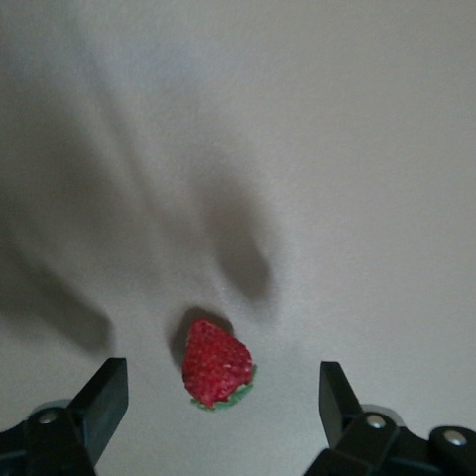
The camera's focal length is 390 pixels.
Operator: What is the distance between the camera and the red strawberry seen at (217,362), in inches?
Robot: About 6.0 in from the camera.
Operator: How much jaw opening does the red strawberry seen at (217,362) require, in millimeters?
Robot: I'd say 32 mm.
